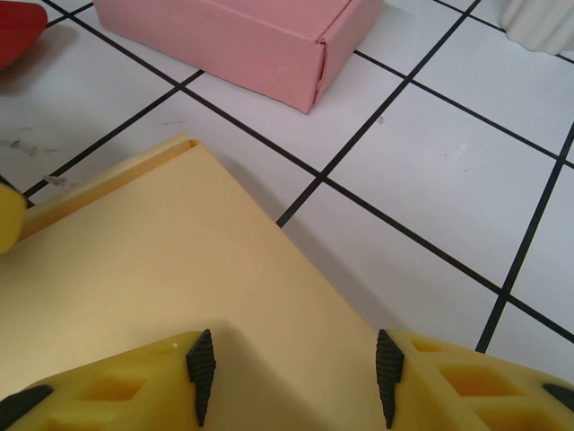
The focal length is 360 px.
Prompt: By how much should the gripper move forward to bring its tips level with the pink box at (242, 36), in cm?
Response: Approx. 13.6 cm.

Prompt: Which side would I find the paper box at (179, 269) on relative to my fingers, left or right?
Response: left

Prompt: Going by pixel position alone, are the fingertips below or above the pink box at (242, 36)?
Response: The fingertips appear below the pink box at (242, 36) in the image.

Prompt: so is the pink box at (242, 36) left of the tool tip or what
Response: Yes.

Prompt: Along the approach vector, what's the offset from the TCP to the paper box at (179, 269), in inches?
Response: 0.9 in along the approach axis.

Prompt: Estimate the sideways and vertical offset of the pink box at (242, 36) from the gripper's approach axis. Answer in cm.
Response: You'd move 2.5 cm to the left and 7.6 cm up.

